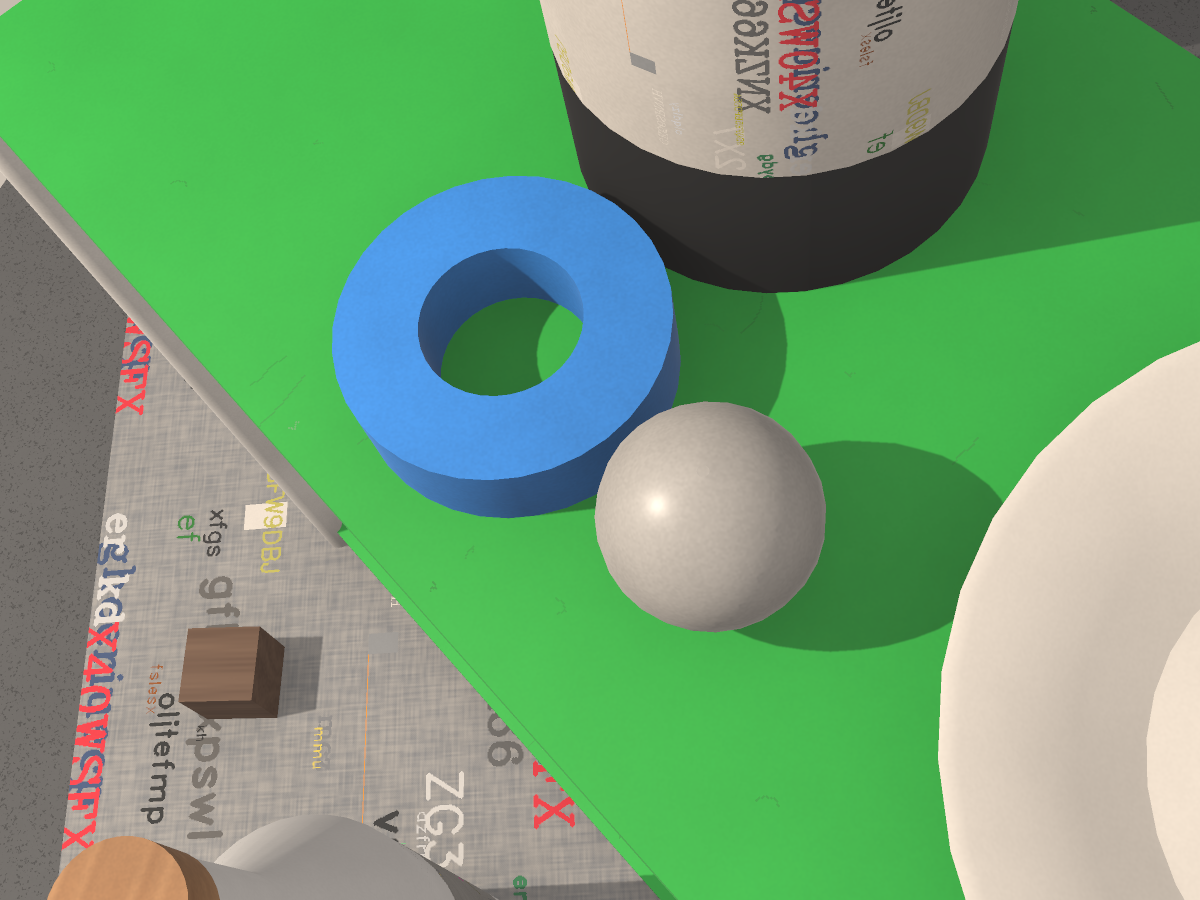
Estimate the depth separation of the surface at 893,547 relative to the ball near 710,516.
34 mm more distance.
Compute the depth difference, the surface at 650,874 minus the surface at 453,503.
The surface at 650,874 sits 274 mm further back.
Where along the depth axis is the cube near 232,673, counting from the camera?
Around 576 mm.
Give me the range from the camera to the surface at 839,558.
Depth: 254 mm.
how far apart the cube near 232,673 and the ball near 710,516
Estimated: 405 mm.
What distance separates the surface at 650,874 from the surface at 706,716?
It comes to 315 mm.
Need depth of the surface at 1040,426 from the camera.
Looks like 259 mm.
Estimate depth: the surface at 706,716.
I'd estimate 245 mm.
